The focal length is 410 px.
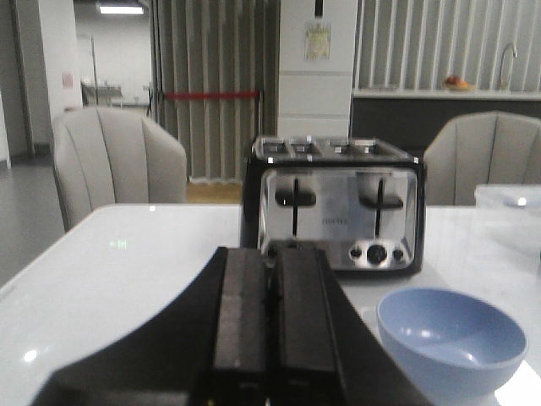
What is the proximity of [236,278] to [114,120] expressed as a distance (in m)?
1.665

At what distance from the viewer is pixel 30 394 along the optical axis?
37.3 cm

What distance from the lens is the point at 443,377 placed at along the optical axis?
0.352 m

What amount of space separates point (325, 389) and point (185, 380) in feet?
0.077

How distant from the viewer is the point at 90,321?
1.596 feet

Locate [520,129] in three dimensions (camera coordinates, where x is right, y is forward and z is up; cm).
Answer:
(98.1, 164.8, 21.4)

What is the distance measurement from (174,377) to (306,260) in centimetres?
5.3

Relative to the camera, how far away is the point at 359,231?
576 millimetres

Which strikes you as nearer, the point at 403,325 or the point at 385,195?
the point at 403,325

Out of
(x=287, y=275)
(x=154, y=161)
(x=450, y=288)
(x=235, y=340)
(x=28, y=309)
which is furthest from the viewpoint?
(x=154, y=161)

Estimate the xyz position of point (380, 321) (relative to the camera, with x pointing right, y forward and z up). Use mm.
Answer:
(104, 396, -131)

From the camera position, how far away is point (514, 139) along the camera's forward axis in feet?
5.429

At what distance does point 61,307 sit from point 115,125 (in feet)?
4.020

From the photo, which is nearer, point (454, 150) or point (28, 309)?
point (28, 309)

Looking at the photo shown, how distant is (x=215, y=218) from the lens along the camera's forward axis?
2.800ft

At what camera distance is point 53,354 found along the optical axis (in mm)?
428

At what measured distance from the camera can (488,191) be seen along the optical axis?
803 mm

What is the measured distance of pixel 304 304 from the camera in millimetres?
90

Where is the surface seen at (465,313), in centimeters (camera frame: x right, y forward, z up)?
(20.8, 44.9, -13.9)

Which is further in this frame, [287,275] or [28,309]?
[28,309]

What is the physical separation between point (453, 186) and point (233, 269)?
1.798 meters

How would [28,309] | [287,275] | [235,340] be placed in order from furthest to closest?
[28,309], [287,275], [235,340]

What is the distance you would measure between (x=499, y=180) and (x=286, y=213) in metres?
1.430
